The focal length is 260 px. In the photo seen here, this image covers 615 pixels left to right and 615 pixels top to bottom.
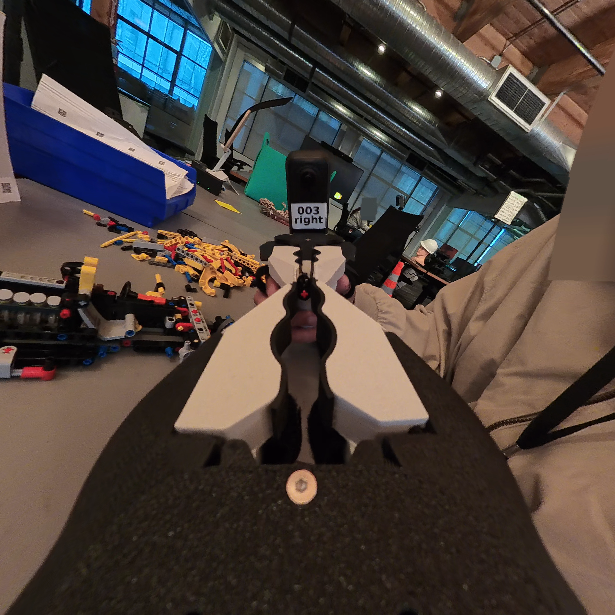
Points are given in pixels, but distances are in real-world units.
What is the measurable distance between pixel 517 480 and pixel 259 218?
1002mm

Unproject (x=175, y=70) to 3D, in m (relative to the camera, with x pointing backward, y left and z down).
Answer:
(-4.983, 2.552, -4.574)

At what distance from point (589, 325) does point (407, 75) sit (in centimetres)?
541.2

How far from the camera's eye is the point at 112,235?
14.91 inches

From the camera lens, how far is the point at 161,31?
15.435 ft

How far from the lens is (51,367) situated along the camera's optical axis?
0.571ft

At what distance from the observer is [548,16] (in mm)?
2068

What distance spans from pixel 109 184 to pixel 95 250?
159 mm

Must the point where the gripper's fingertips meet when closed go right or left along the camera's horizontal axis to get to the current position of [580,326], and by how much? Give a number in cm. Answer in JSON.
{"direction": "right", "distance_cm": 27.8}

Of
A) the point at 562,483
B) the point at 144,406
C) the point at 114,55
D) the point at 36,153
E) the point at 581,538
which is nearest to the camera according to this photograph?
the point at 144,406

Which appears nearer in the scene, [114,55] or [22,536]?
[22,536]

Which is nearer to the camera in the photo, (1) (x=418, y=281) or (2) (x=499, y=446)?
(2) (x=499, y=446)

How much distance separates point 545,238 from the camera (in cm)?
33.8

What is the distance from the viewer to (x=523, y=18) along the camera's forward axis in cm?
275.4

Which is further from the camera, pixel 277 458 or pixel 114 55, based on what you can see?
pixel 114 55

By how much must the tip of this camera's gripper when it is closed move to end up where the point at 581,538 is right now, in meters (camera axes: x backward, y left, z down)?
(-0.018, -0.181, 0.167)

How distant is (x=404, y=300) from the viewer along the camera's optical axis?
3.95 meters

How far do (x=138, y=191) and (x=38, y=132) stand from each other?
0.14 m

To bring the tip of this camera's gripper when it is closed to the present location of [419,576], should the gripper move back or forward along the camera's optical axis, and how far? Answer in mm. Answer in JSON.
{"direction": "back", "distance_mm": 113}

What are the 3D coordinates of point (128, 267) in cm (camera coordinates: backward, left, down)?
(-33.1, 23.0, -5.2)

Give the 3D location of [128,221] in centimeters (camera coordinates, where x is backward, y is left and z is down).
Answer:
(-44.3, 30.8, -14.8)

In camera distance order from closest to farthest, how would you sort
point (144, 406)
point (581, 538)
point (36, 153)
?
point (144, 406) → point (581, 538) → point (36, 153)

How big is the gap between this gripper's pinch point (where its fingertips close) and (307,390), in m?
0.18

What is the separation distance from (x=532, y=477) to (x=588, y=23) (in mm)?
4548

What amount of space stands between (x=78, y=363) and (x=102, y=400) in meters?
0.04

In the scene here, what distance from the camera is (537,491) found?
0.20 metres

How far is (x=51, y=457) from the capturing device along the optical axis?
145 mm
